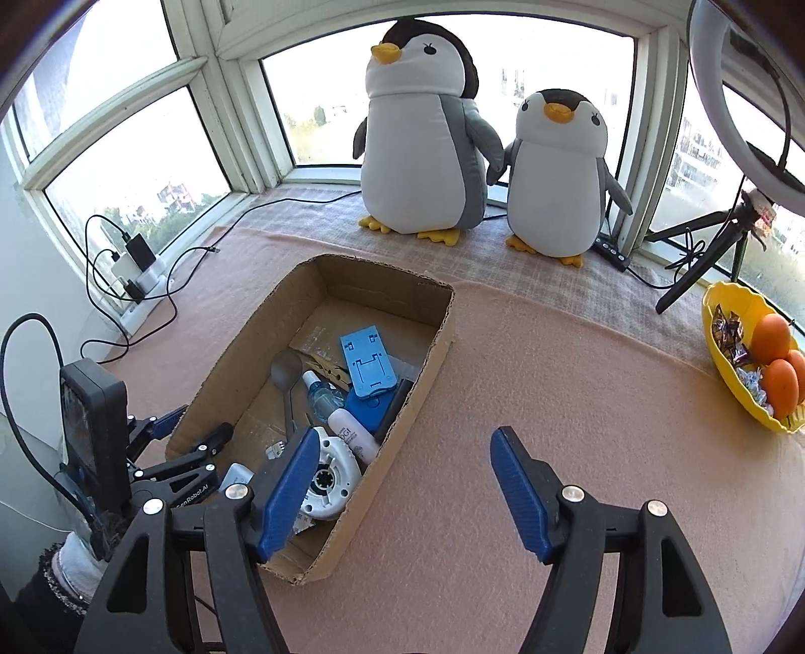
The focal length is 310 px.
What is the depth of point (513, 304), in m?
0.319
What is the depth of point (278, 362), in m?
0.300
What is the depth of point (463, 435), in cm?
25.0
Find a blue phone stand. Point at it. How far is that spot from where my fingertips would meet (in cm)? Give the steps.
Where the fingertips would meet: at (406, 435), depth ≈ 12.9 cm
Blue phone stand: at (368, 365), depth ≈ 27.3 cm
Forward = object depth - fingertip depth = 27.3 - 12.9 = 14.4 cm
Right of the fingertips ≈ -3.3 cm
Down from the fingertips ≈ -2.3 cm
Distance = √(forward² + right² + down²) = √(14.4² + (-3.3)² + (-2.3)²) = 15.0 cm
